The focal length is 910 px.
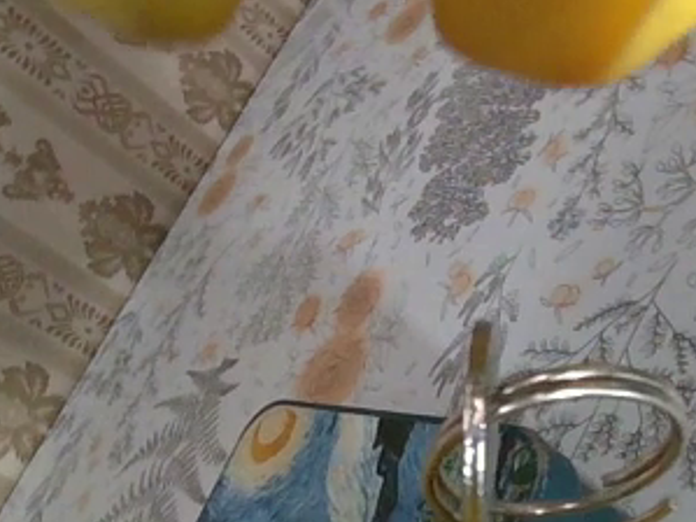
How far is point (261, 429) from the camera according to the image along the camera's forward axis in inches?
11.69

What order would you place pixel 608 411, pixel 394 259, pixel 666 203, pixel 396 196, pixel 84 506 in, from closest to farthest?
pixel 608 411 → pixel 666 203 → pixel 394 259 → pixel 396 196 → pixel 84 506

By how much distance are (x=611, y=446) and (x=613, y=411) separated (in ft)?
0.043

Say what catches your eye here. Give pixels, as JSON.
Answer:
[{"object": "thin metal key", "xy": [478, 467]}, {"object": "double wire key ring", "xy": [571, 460]}]

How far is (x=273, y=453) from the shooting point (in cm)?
28.4

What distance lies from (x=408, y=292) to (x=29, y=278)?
1.049 ft

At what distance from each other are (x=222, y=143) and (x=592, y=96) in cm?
38.5

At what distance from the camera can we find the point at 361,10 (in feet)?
2.231

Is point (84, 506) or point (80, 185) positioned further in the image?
point (80, 185)

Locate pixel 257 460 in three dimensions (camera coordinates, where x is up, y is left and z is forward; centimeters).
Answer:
(-6.2, 2.7, 28.8)

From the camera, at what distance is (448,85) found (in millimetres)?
517

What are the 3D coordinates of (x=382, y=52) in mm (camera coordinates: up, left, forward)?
(138, -25, 608)

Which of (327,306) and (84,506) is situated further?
(84,506)

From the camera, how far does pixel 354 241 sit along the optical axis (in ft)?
1.590

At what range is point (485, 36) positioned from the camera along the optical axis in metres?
0.061

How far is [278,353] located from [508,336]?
15.5 cm

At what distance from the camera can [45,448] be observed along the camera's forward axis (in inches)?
24.01

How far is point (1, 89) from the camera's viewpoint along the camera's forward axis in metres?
0.635
